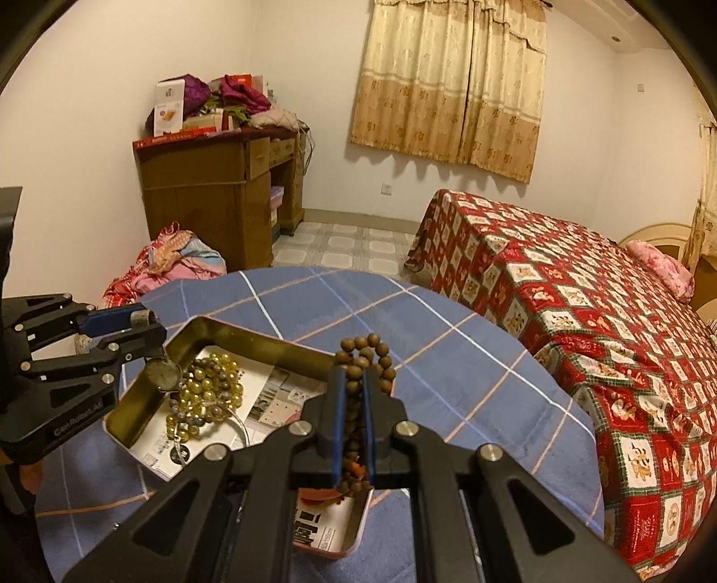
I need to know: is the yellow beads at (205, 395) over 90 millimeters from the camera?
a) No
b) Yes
b)
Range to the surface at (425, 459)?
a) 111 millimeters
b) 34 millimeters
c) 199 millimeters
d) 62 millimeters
d)
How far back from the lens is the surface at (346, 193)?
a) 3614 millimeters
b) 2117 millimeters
b)
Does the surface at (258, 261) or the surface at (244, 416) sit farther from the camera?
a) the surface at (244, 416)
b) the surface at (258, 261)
b)
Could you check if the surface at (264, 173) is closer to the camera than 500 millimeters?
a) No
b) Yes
a)
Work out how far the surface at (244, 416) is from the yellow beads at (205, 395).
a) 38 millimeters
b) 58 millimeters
a)
